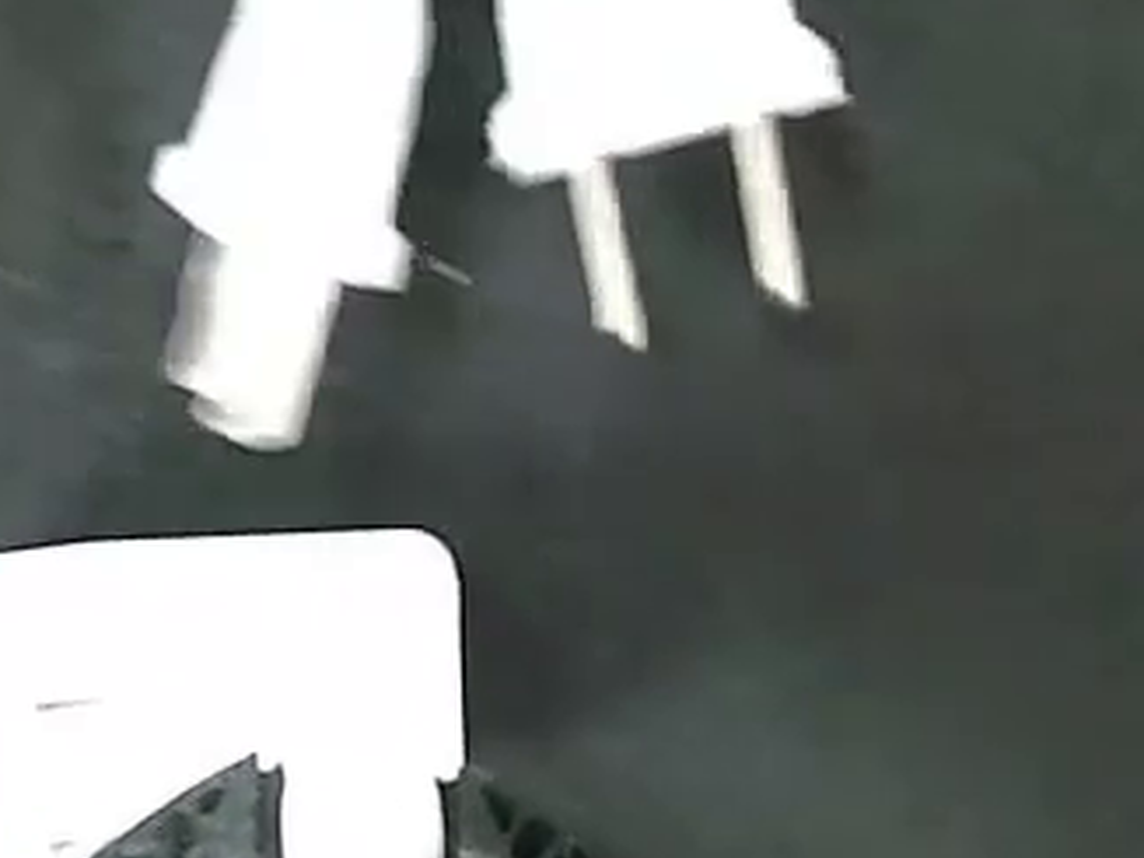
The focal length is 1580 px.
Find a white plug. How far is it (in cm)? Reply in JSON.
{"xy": [288, 166], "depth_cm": 13.1}
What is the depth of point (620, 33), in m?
0.119
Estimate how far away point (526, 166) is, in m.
0.133
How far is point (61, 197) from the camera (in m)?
0.136
